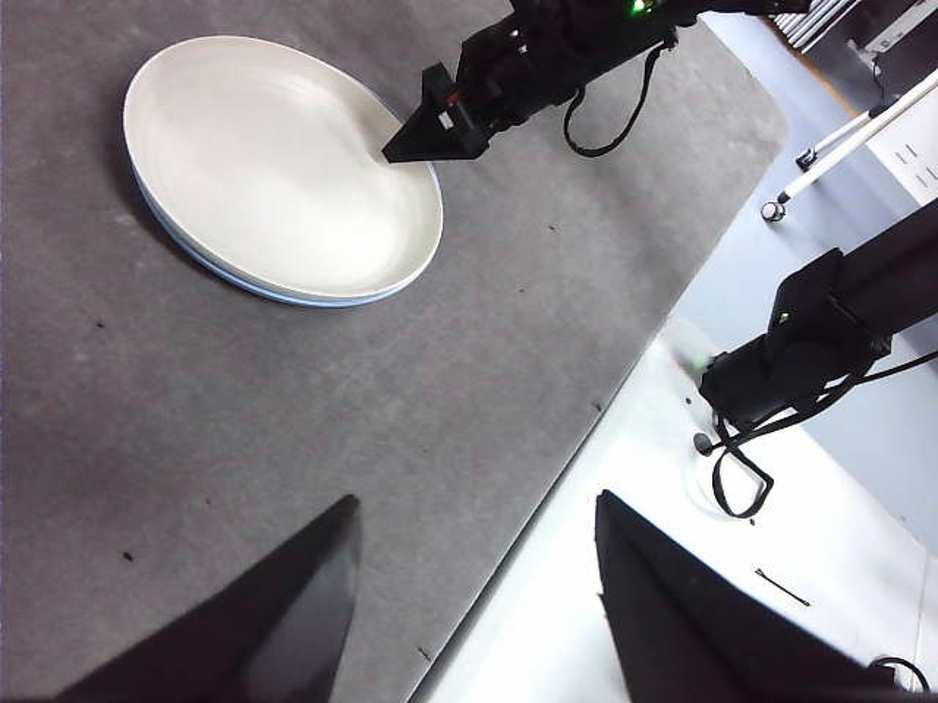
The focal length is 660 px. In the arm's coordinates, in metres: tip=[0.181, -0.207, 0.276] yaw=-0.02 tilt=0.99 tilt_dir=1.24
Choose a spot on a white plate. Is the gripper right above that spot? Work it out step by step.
White plate: at (255, 142)
Where the gripper would land: (257, 676)
Offset right in the image ≈ -0.059 m
Offset up in the image ≈ 0.319 m
Image right, in the arm's axes = (cos(yaw), sin(yaw)) = (cos(-0.02), sin(-0.02)) = (1.000, -0.020)
Image up, in the arm's axes = (-sin(yaw), cos(yaw)) = (0.020, 1.000)
Move = offset right × image right + offset up × image up = -0.059 × (1.000, -0.020) + 0.319 × (0.020, 1.000) = (-0.053, 0.320) m
Goal = tip + move = (0.181, -0.207) + (-0.053, 0.320) = (0.128, 0.113) m
Length of the move = √((-0.053)² + 0.320²) = 0.324 m
Lined up (within 0.02 m)? 0.324 ≥ 0.02, so no
